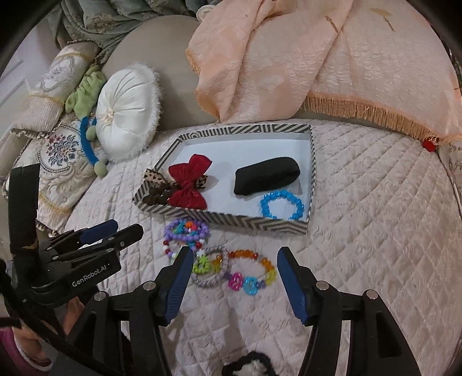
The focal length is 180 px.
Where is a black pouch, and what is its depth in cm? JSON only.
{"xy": [273, 174], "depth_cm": 25.9}
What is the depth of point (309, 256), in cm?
20.2
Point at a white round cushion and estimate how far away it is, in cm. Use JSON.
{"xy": [129, 101], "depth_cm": 44.0}
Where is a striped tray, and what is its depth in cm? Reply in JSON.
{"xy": [234, 132], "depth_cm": 38.4}
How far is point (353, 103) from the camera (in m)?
0.287
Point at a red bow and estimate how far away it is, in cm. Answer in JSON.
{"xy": [185, 174], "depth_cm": 30.7}
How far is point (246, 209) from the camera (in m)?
0.272
